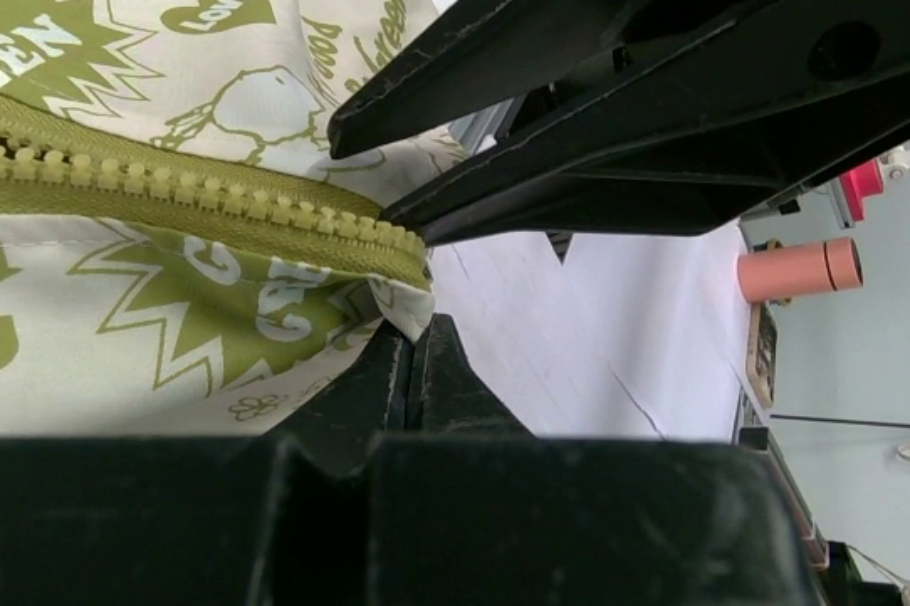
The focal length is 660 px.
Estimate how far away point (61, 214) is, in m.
0.11
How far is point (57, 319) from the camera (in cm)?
11.7
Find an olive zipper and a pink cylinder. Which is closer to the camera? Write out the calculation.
Olive zipper: at (173, 187), depth ≈ 11.3 cm
Pink cylinder: at (796, 272), depth ≈ 80.1 cm
Compare the depths: 11.3 < 80.1
Answer: olive zipper
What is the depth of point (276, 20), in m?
0.16
